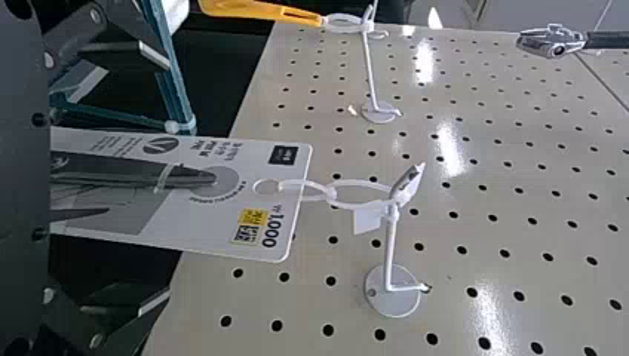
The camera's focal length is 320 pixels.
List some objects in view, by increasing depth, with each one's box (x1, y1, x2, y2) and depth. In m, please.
1. white packaged tool card: [50, 128, 312, 263], 0.129 m
2. white plastic ring tag: [279, 179, 398, 234], 0.142 m
3. white metal hook stand: [363, 166, 432, 317], 0.188 m
4. white plastic ring tag: [322, 13, 375, 34], 0.248 m
5. white metal hook stand: [360, 0, 402, 123], 0.310 m

